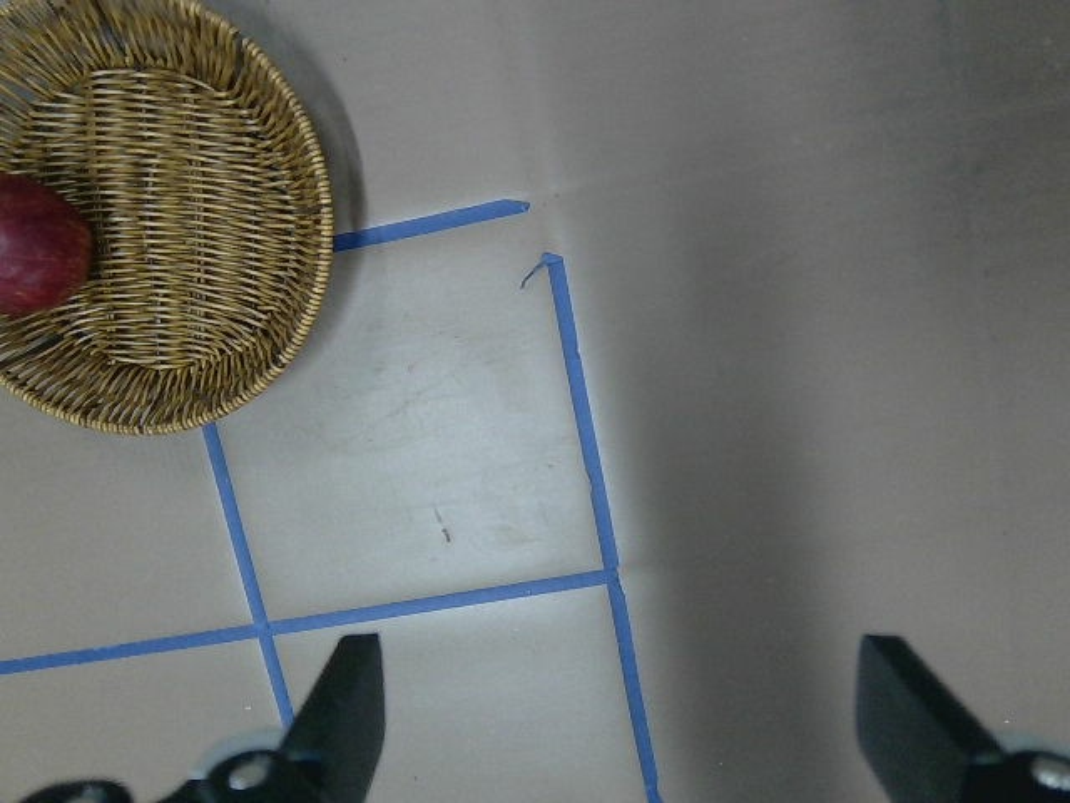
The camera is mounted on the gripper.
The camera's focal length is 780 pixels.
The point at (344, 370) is 0.0 cm above the table.
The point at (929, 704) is 36.3 cm above the table.
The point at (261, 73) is 3.5 cm above the table.
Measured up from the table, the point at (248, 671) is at 0.0 cm.
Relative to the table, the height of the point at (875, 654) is 34.7 cm.
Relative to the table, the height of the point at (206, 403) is 3.3 cm.
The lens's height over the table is 46.9 cm.
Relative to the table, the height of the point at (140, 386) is 1.8 cm.
